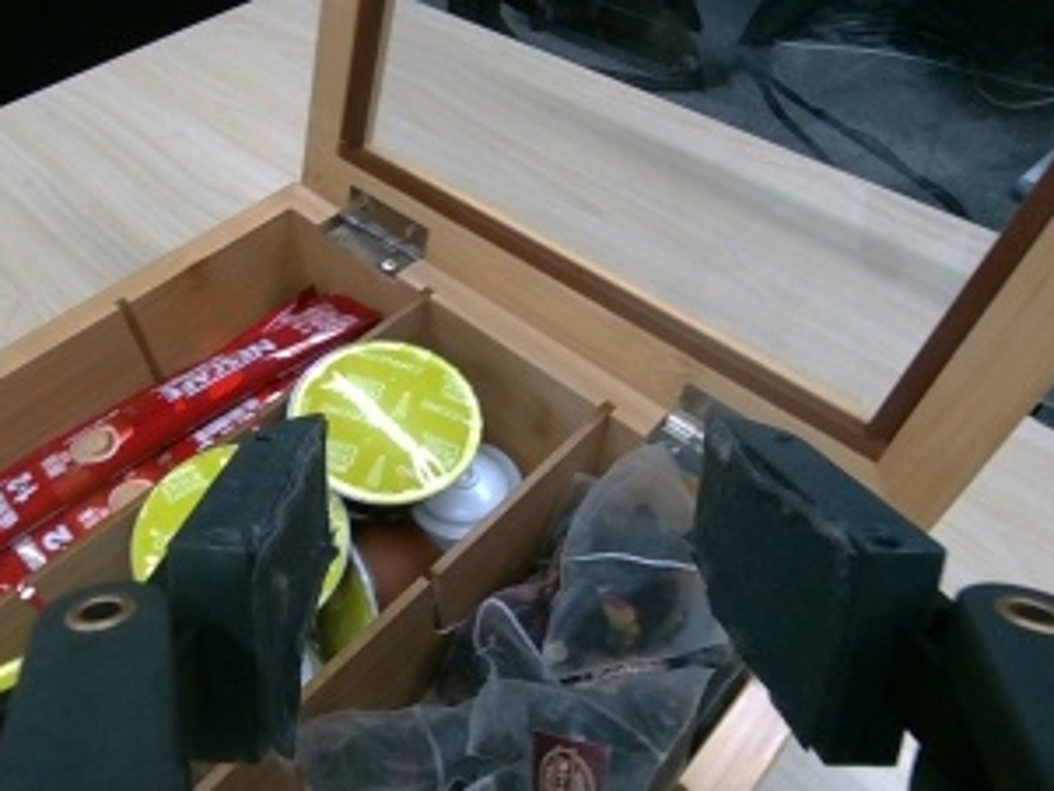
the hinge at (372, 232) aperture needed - 19 mm
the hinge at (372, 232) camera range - 260 mm
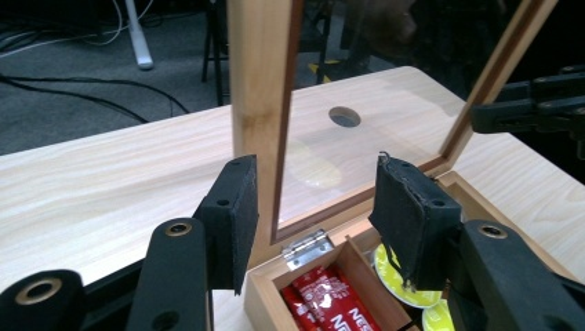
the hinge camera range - 218 mm
